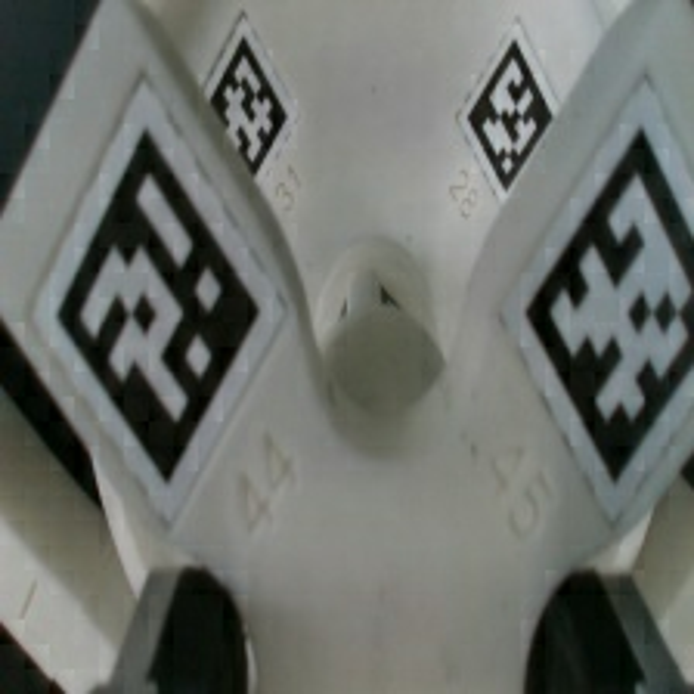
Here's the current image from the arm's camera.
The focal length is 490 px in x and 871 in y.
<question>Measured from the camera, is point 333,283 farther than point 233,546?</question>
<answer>Yes.</answer>
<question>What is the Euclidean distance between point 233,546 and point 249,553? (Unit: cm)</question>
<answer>0.2 cm.</answer>
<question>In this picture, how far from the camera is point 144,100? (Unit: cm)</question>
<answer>5.2 cm.</answer>
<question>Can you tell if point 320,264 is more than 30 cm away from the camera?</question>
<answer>No.</answer>
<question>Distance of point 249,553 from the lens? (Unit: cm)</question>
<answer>6.3 cm.</answer>
